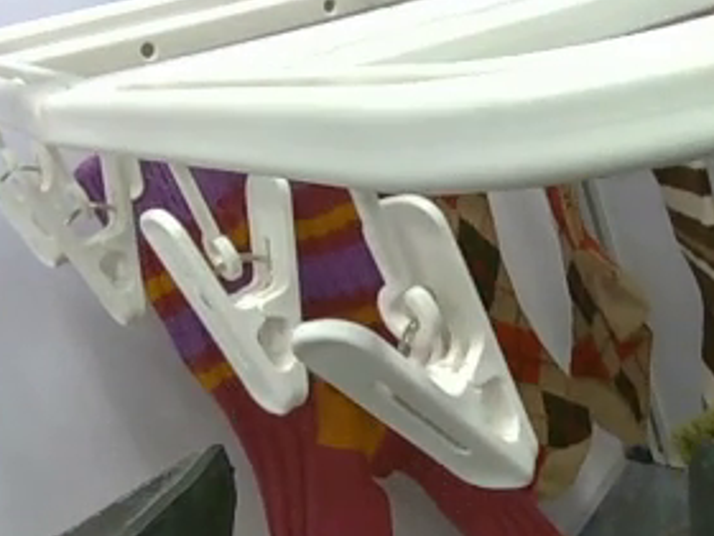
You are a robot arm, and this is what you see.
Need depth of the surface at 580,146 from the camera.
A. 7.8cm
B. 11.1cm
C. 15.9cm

B. 11.1cm

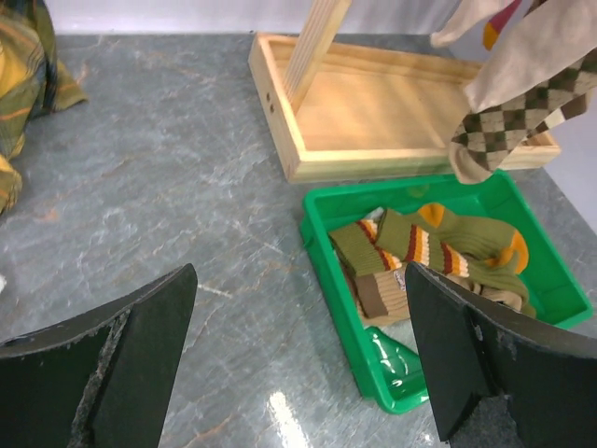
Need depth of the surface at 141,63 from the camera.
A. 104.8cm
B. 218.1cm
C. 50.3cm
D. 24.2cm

C. 50.3cm

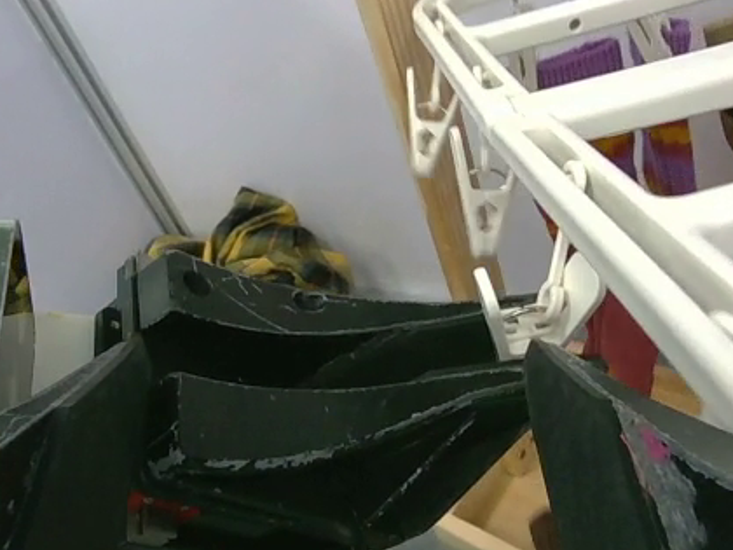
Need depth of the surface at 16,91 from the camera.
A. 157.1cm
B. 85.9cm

B. 85.9cm

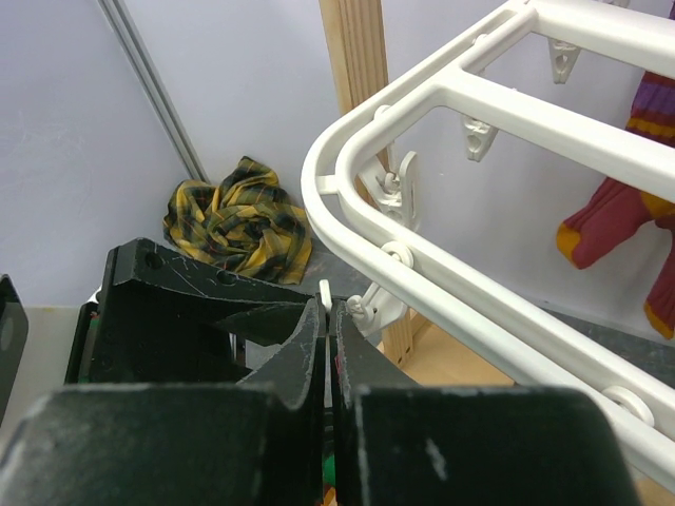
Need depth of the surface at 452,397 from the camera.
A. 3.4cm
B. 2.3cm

A. 3.4cm

